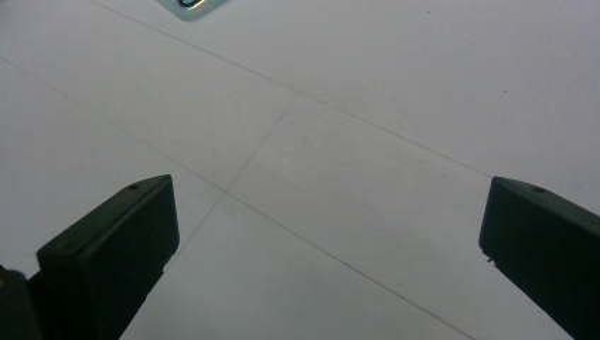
<question>Between point (111, 319) and point (360, 187), which is further from where the shot was taken?</question>
<answer>Point (360, 187) lies farther out.</answer>
<question>Camera distance of point (210, 122), in mm?</question>
<answer>About 225 millimetres.</answer>
<question>i need the depth for point (348, 123)
In mm, please.</question>
<answer>Approximately 217 millimetres.</answer>
<question>How far off is point (126, 101) from whoever took this picture, in mm?</question>
<answer>Estimated at 239 millimetres.</answer>
<question>What depth would a depth sensor at the camera report for point (329, 214), in mm?</question>
<answer>Close to 190 millimetres.</answer>
<question>In this picture, how far from the camera is point (426, 91), in mm?</question>
<answer>About 225 millimetres from the camera.</answer>
